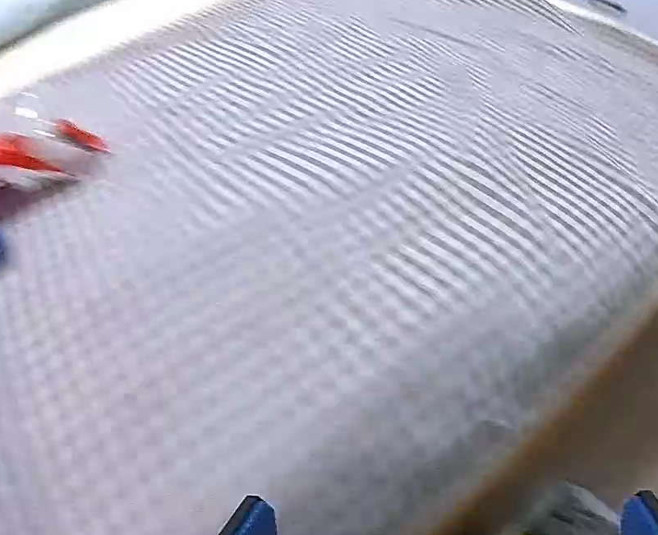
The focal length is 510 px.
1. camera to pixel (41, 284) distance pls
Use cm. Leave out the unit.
26.8
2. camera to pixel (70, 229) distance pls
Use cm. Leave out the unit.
30.9
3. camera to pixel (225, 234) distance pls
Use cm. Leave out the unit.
28.9
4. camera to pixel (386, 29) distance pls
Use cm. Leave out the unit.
60.4
